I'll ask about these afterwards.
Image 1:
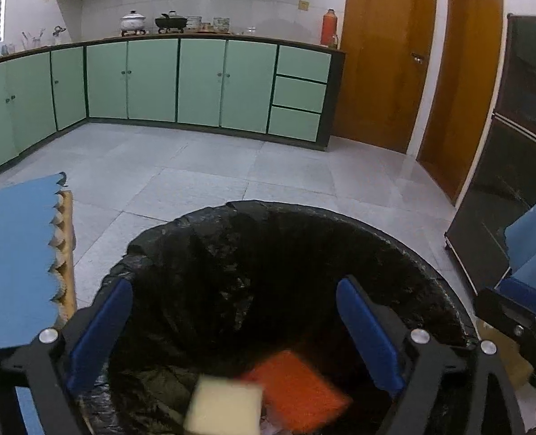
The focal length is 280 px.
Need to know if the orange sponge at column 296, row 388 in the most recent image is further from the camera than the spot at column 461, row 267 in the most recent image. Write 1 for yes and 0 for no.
0
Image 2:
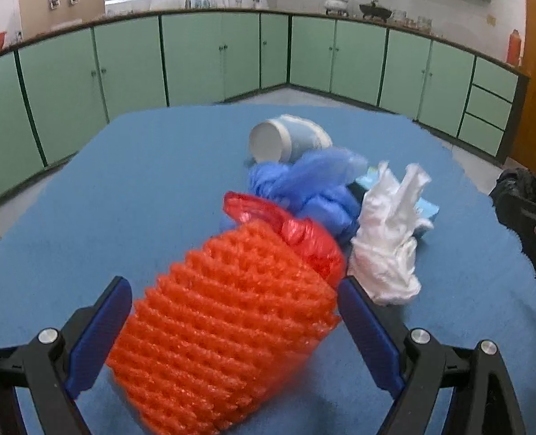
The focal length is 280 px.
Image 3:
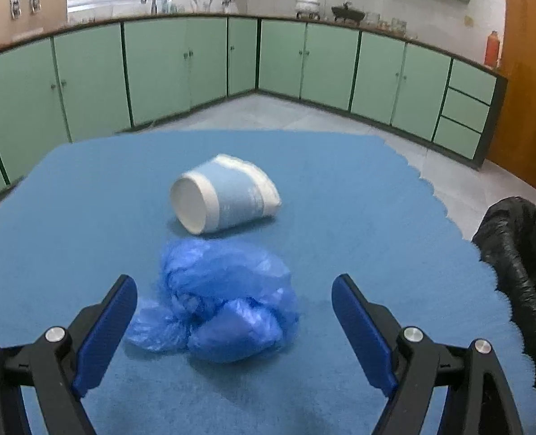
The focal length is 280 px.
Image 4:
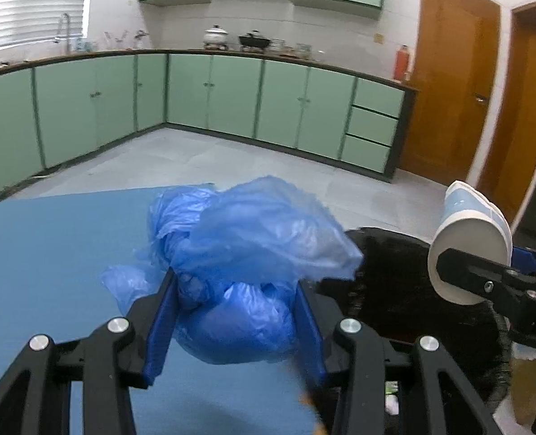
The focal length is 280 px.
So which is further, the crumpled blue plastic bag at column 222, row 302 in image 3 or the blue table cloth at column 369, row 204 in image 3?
the blue table cloth
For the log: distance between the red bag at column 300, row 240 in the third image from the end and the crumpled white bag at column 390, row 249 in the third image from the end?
0.06 m
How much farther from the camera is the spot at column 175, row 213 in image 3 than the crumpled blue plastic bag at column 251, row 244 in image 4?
0.14 m
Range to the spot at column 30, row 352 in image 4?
0.04 m
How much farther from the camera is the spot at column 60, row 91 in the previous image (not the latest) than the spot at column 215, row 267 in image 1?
0.76 m
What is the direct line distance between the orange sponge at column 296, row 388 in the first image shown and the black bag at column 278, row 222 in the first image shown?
0.21 m
